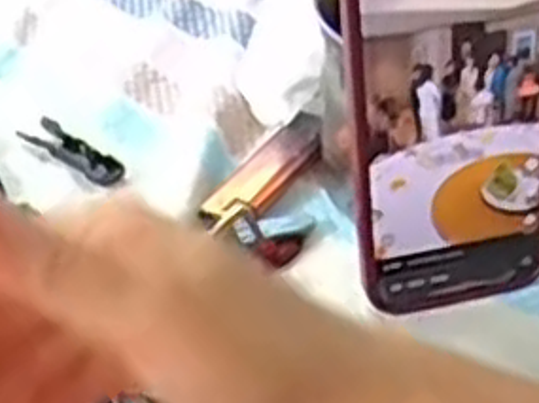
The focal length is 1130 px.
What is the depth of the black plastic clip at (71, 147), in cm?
49.2
